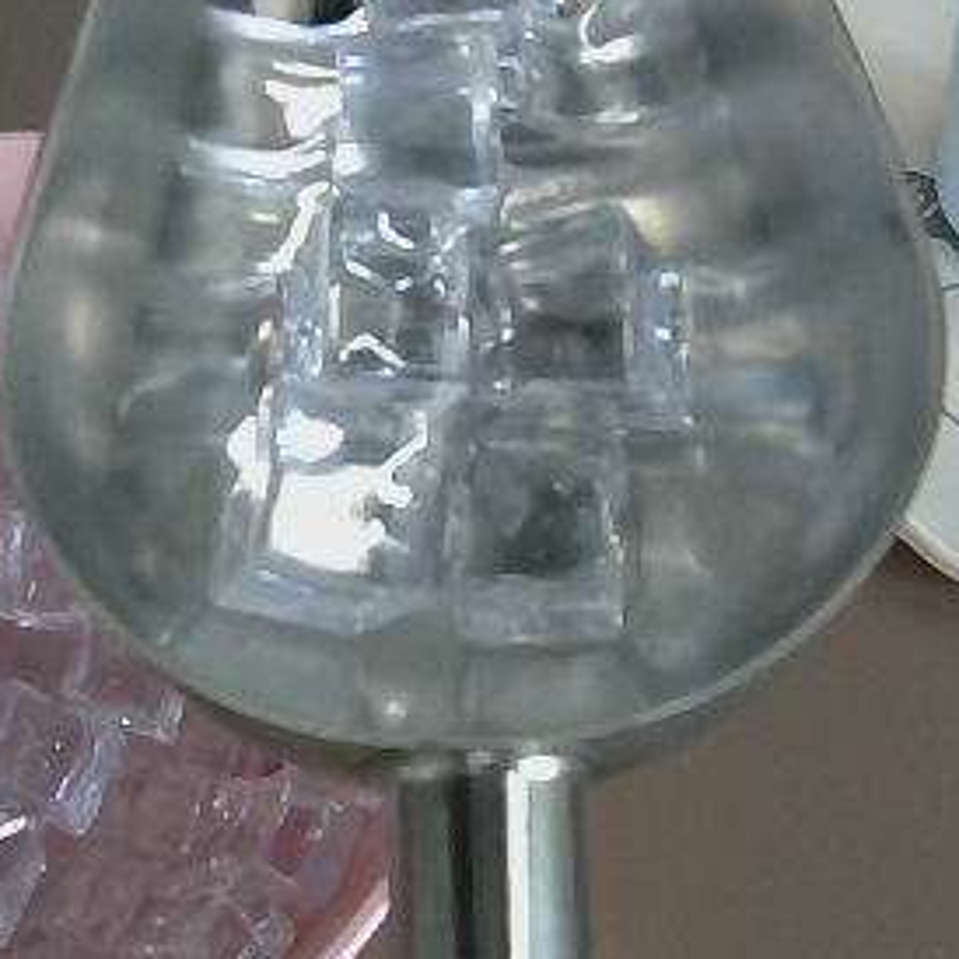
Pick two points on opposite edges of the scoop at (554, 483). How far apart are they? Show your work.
Physical size: about 7.4 cm
Edge pixels: (157, 661), (937, 312)
Size in the image = sqrt((937 - 157)^2 + (661 - 312)^2) = 855 px
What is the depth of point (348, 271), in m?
0.160
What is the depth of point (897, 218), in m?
0.150
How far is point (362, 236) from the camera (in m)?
0.162
